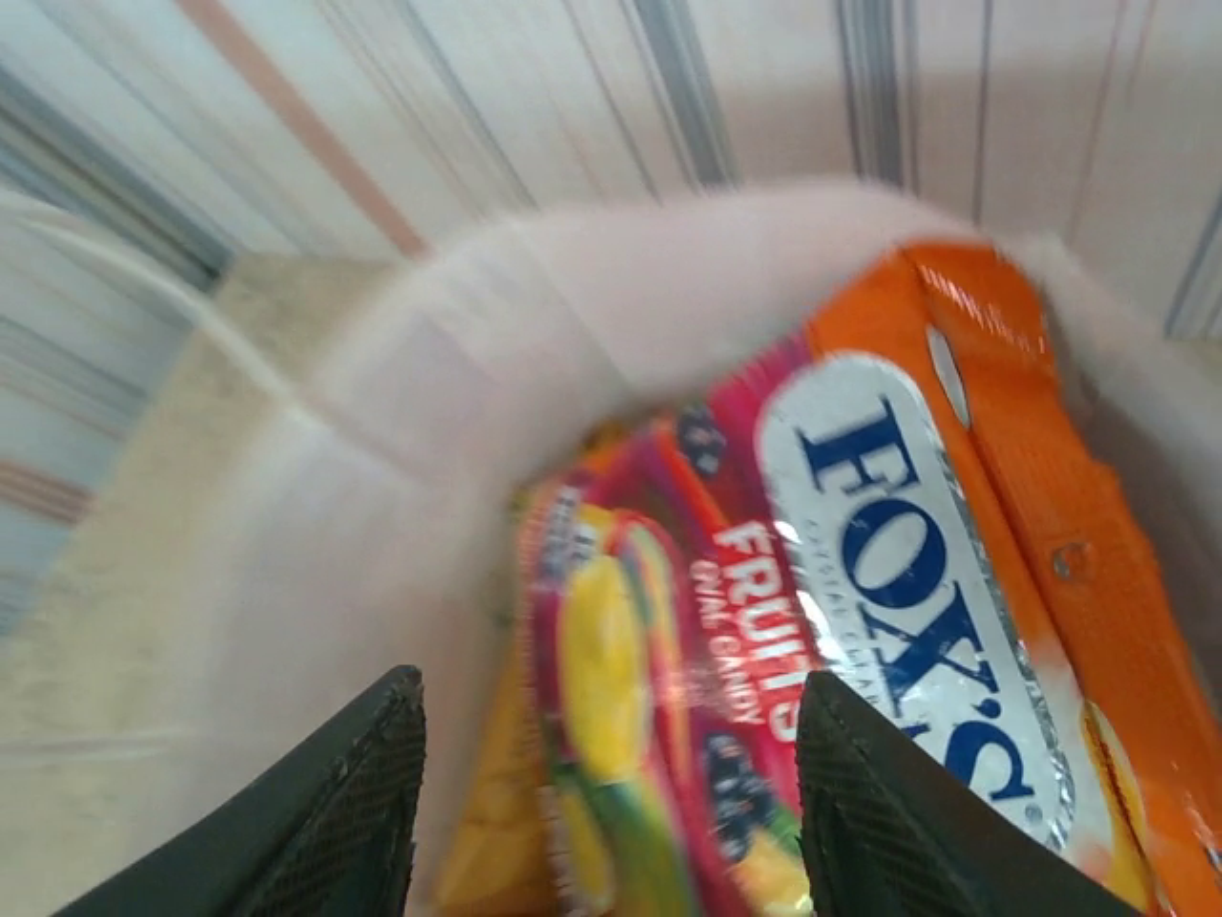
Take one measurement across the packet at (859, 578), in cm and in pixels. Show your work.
Real size ≈ 14.7 cm
Edge pixels: (520, 578), (1158, 578)
Apparent size = 1158 - 520 = 638 px
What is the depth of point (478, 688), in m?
0.24
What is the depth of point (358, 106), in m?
0.44
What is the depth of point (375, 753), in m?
0.08
